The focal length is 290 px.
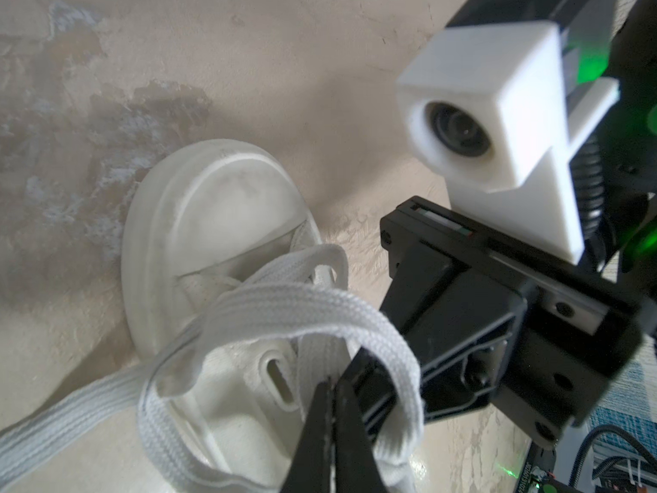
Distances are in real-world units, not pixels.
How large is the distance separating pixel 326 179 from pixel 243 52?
96mm

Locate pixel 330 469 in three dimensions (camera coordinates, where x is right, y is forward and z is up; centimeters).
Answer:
(0.0, 6.4, -4.5)

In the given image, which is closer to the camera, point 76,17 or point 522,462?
point 76,17

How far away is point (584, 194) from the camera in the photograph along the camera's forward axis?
9.5cm

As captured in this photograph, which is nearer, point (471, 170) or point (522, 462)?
point (471, 170)

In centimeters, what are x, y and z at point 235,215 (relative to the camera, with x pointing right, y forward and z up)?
(-4.0, 12.6, 1.3)

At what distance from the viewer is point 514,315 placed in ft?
0.313

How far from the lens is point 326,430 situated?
0.242 feet

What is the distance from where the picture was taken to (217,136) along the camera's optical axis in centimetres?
17.3

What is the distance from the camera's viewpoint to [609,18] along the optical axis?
0.062 metres

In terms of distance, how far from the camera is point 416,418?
0.093 metres

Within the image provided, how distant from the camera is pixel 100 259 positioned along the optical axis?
5.45 inches

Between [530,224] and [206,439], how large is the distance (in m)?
0.150

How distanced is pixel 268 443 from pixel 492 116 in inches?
5.56

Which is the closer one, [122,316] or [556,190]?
[556,190]

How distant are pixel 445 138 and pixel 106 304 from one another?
159mm

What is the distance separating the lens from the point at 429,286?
0.111 metres

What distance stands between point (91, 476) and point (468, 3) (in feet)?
0.716

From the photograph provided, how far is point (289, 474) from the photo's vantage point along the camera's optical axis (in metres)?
0.062

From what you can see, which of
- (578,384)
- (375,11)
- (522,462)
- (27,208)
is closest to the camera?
(578,384)

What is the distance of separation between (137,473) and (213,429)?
5.6cm

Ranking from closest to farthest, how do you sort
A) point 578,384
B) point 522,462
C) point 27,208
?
point 578,384
point 27,208
point 522,462

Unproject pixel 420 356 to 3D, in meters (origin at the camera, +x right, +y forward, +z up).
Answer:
(0.031, 0.099, -0.035)
